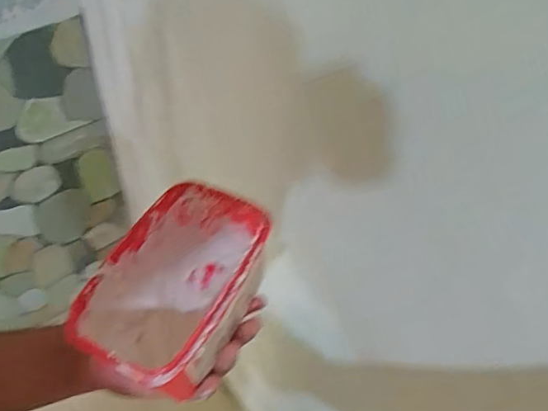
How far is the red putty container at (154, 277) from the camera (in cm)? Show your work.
Opposite edges: (232, 193), (118, 381)
Actual span ≈ 17.7 cm
Span in pixels = √((232 - 118)² + (381 - 193)²) = 220 px
Focal length ≈ 470 px
Depth = focal length · actual span / span in pixels = 470 · 17.7 / 220 = 37.8 cm
